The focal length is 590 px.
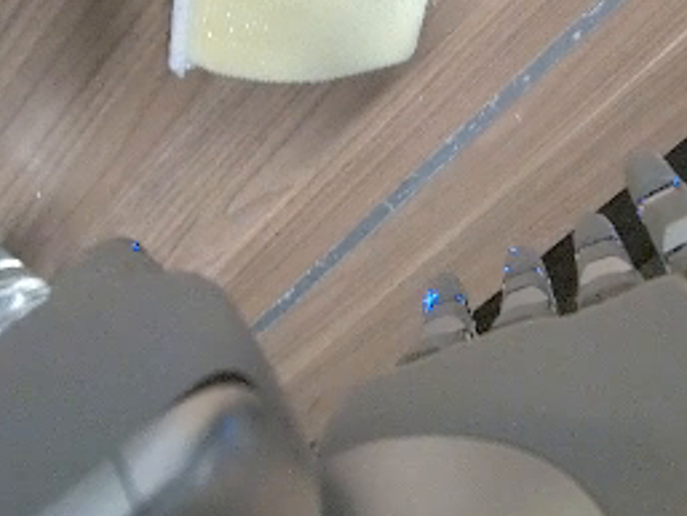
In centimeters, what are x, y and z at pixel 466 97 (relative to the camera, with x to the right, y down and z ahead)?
(7.2, -8.5, 32.8)

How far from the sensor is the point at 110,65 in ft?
0.735

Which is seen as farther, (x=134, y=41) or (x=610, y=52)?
(x=610, y=52)

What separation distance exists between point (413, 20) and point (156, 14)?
112mm

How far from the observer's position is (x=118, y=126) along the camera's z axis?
0.817 feet

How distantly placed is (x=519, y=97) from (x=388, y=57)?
11.4 centimetres

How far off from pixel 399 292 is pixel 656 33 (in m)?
0.267

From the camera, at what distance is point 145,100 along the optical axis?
0.798 ft

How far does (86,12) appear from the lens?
0.204 m

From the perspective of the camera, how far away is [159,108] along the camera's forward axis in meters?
0.249

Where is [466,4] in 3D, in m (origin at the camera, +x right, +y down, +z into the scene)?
(0.059, -0.112, 0.269)

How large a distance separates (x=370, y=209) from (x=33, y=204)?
7.29 inches

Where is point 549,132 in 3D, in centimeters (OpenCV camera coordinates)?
(14.7, -8.2, 39.8)

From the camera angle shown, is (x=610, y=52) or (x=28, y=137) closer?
(x=28, y=137)

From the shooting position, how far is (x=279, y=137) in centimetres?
29.2

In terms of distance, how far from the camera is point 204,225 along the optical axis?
0.324 metres

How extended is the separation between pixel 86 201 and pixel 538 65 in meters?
0.245

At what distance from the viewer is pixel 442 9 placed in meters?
0.266

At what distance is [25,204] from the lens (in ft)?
0.862

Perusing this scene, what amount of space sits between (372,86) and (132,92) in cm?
11.0
